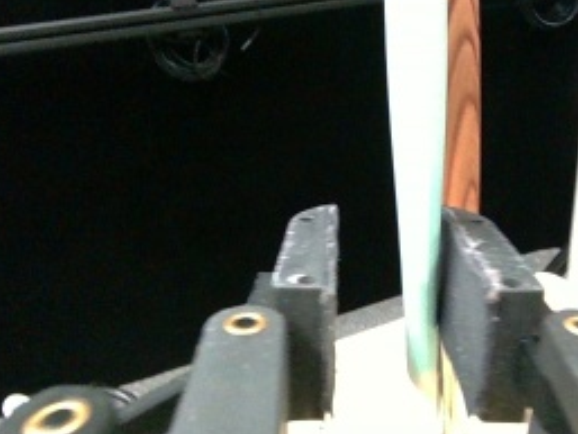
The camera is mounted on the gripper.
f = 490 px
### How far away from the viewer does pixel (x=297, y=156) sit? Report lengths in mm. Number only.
1063

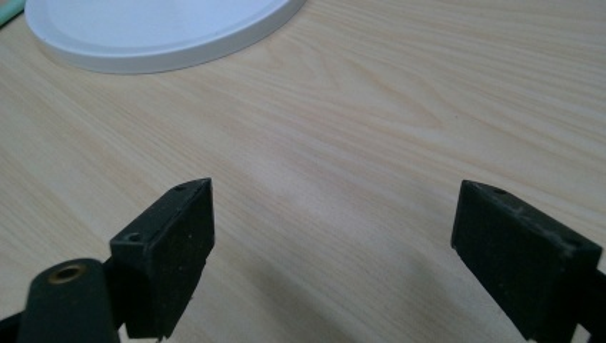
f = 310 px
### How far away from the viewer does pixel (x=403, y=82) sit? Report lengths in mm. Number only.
168

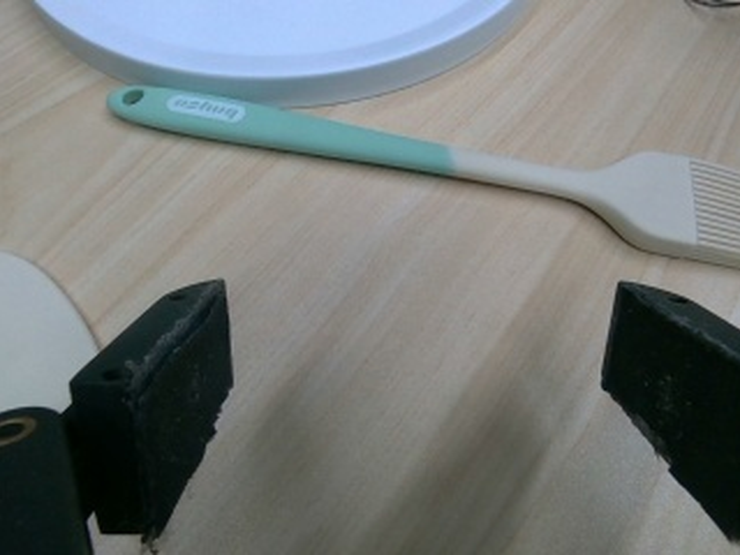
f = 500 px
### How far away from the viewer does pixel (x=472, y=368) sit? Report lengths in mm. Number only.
125

